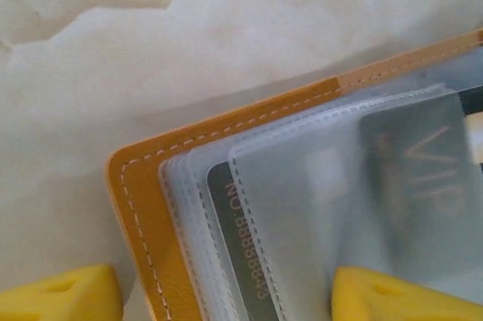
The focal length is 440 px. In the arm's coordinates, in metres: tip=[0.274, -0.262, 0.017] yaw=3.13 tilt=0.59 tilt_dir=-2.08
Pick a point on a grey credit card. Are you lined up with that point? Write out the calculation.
Grey credit card: at (263, 319)
Where the gripper would land: (221, 288)
Error right in the image ~ 0.006 m
Error up in the image ~ -0.005 m
Image right, in the arm's axes = (cos(yaw), sin(yaw)) = (cos(3.13), sin(3.13)) = (-1.000, 0.012)
Image up, in the arm's axes = (-sin(yaw), cos(yaw)) = (-0.012, -1.000)
Move = error right * image right + error up * image up = 0.006 * (-1.000, 0.012) + (-0.005) * (-0.012, -1.000) = (-0.006, 0.005) m
Goal = tip + move = (0.274, -0.262) + (-0.006, 0.005) = (0.268, -0.257) m
Length of the move = sqrt((-0.006)**2 + 0.005**2) = 0.008 m
Lined up (within 0.02 m)? 0.008 < 0.02, so yes
